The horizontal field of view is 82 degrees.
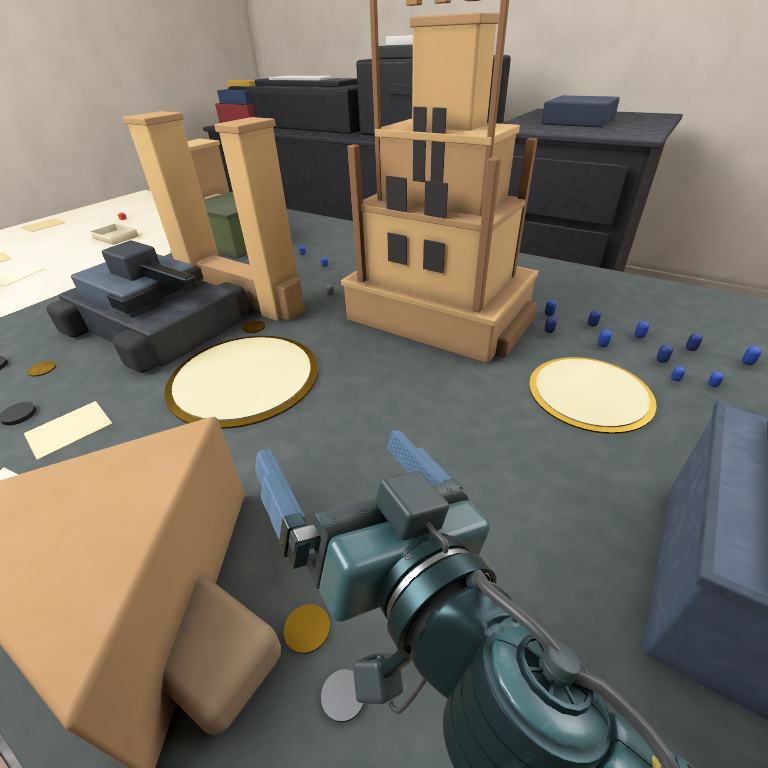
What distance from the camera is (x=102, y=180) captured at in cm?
319.2

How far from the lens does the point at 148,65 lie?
3.206 metres

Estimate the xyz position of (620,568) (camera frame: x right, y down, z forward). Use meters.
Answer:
(0.394, 0.307, 0.732)

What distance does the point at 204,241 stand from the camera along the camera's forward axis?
1517 mm

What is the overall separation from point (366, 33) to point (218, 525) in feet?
12.564

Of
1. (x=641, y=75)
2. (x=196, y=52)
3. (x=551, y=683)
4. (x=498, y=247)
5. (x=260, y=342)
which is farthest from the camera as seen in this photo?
(x=196, y=52)

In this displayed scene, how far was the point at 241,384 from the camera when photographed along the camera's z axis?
1.140 metres

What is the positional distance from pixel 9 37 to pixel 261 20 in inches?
75.35

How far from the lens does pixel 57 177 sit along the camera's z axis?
2.961 metres

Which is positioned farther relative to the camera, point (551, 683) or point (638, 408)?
point (638, 408)

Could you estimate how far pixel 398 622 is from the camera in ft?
0.771

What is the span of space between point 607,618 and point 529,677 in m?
0.601

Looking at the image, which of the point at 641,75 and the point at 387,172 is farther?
the point at 641,75

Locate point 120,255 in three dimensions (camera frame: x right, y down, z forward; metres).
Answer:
(-0.740, -0.361, 1.235)

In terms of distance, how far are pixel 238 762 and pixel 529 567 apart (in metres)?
0.495

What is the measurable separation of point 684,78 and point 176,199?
283.6 centimetres

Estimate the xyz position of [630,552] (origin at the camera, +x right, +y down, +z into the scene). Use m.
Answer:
(0.423, 0.289, 0.754)

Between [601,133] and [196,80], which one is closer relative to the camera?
[601,133]

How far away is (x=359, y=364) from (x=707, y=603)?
0.886 metres

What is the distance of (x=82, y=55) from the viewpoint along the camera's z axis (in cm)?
286.7

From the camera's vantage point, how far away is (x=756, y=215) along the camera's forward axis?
8.624 feet

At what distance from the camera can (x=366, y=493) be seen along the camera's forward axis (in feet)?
2.852

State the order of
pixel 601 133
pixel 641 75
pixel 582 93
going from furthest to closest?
1. pixel 582 93
2. pixel 641 75
3. pixel 601 133
